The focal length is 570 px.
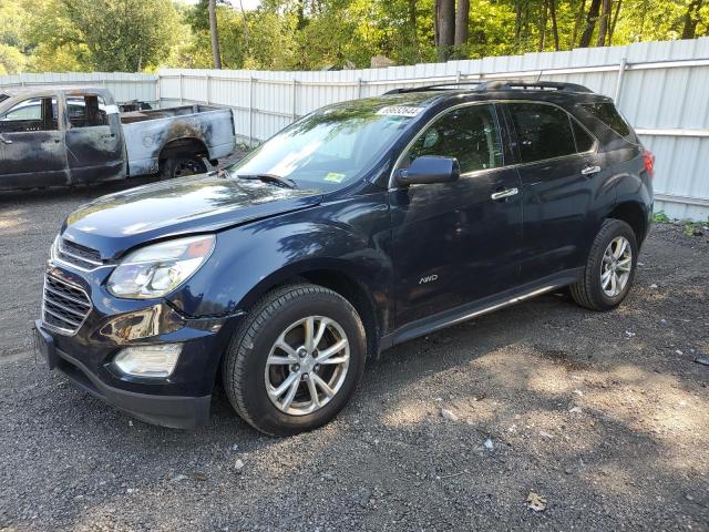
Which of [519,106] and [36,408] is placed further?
[519,106]

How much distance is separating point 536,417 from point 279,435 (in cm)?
152

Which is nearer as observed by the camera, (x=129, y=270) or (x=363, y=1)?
(x=129, y=270)

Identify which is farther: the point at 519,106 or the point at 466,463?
the point at 519,106

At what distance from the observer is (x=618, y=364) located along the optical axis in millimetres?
4090

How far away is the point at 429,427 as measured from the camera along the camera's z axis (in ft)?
10.8

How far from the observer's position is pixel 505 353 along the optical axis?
425 centimetres

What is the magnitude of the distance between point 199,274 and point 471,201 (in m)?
1.87

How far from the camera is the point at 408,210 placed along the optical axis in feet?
11.4

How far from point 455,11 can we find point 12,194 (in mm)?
14237

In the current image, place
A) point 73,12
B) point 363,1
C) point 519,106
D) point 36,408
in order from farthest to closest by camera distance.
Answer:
point 73,12
point 363,1
point 519,106
point 36,408

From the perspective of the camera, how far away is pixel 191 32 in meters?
41.5

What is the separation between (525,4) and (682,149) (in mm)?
15139

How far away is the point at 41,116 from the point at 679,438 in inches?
395

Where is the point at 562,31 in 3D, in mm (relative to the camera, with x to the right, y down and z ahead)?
(8868, -10003, 24406)

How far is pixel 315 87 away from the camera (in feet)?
46.6

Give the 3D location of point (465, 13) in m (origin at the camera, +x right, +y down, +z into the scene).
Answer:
(3.19, -7.23, 16.39)

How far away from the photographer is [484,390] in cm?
371

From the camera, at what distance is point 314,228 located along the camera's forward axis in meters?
3.12

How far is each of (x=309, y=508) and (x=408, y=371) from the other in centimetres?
149

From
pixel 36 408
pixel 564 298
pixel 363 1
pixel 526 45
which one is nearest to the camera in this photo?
pixel 36 408

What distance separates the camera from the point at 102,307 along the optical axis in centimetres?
278

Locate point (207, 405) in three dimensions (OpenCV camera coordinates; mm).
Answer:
(-737, 698, 2871)
